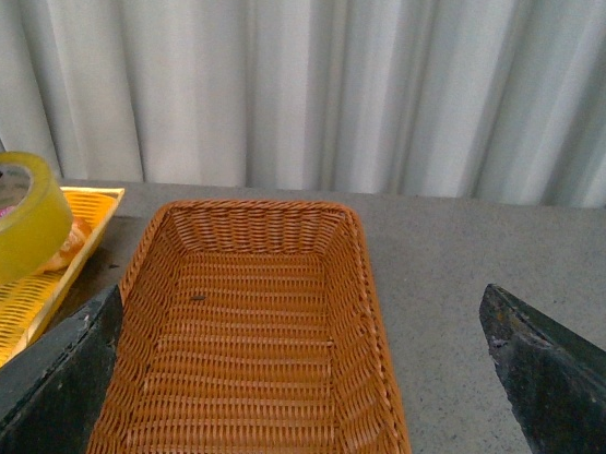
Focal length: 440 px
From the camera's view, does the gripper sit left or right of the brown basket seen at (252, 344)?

Right

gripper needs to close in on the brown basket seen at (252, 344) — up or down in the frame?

Down

